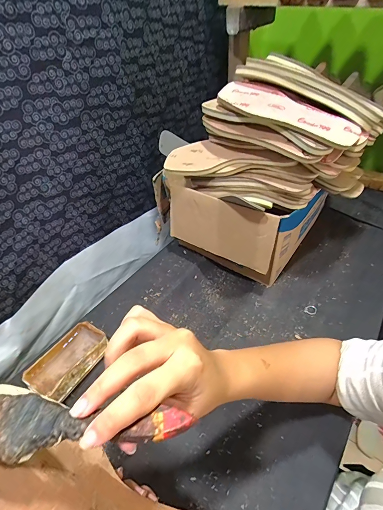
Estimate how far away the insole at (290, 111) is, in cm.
47.3
